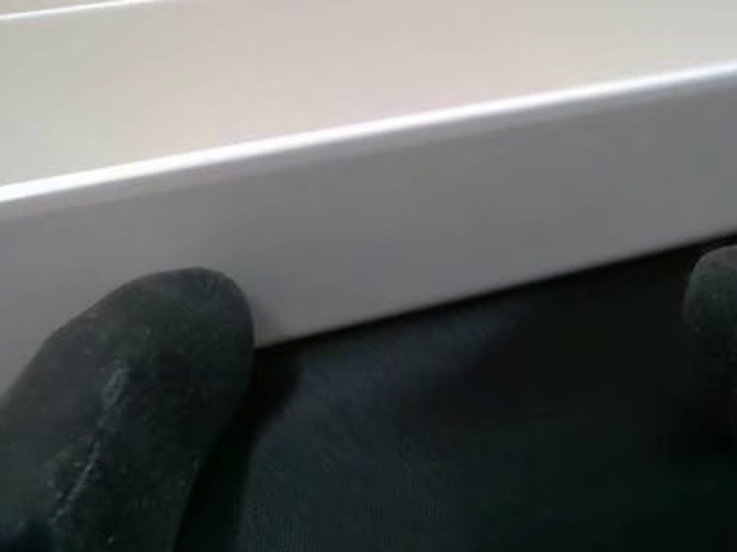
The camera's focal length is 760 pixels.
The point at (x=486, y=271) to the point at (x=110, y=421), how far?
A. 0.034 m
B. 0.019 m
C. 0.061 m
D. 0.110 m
C. 0.061 m
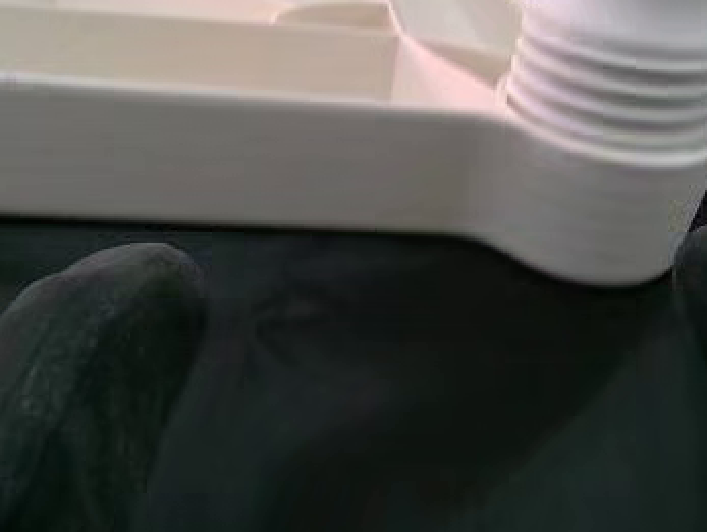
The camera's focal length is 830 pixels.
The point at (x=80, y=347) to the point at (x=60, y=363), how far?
0.003 m.
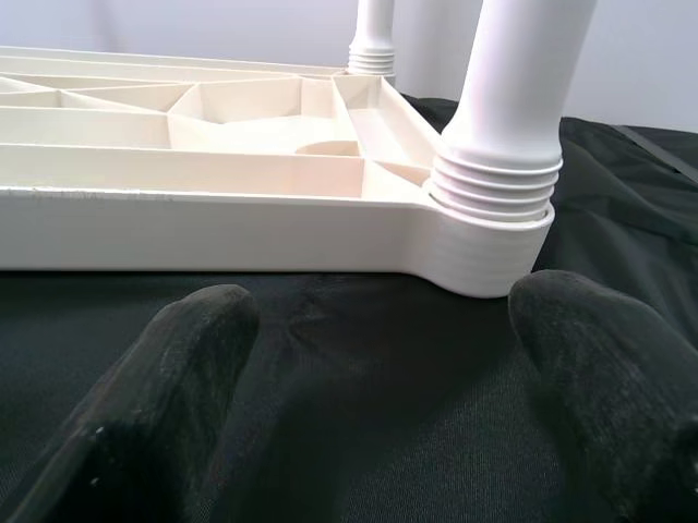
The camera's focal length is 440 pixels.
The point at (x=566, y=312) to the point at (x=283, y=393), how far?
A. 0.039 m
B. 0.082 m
B. 0.082 m
